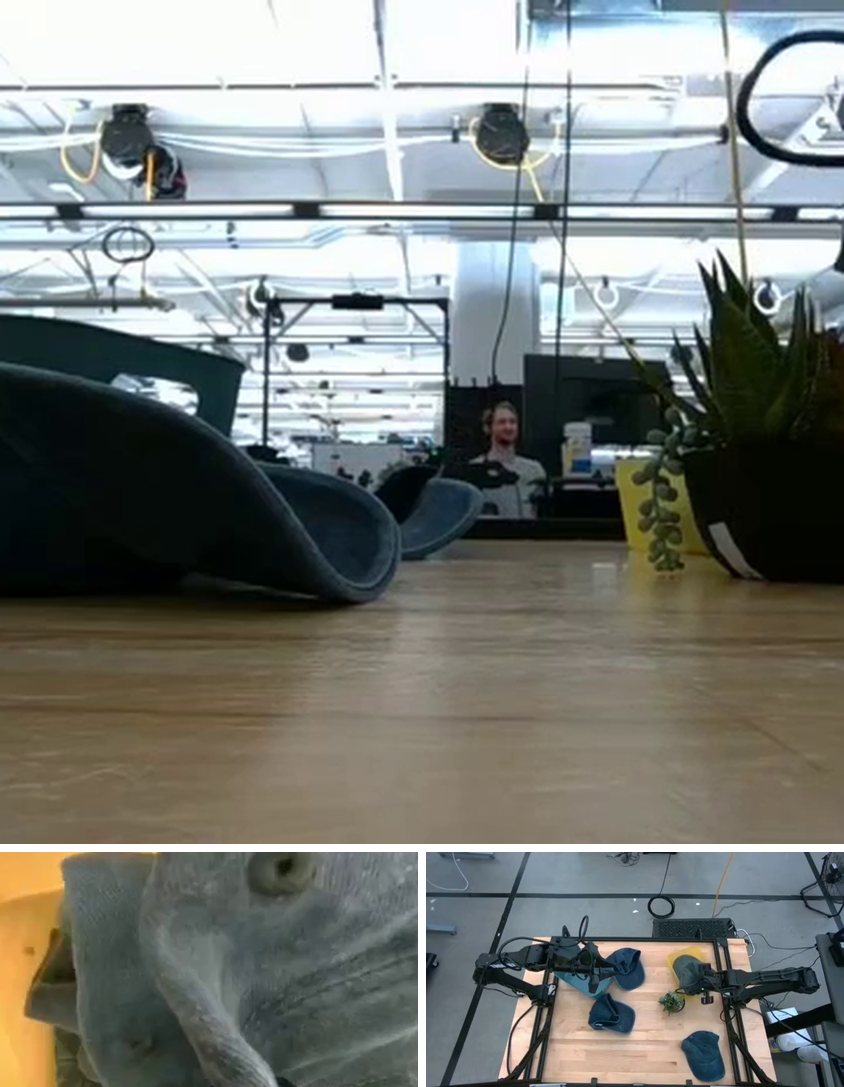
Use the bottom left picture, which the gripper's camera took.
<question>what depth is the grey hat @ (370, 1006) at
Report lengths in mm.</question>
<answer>101 mm</answer>
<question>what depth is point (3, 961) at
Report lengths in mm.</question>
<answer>140 mm</answer>
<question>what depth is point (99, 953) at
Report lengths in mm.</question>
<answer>92 mm</answer>
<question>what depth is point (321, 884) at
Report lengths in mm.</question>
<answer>88 mm</answer>
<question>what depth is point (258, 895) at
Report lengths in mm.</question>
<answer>86 mm</answer>
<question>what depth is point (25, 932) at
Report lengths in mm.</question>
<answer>145 mm</answer>
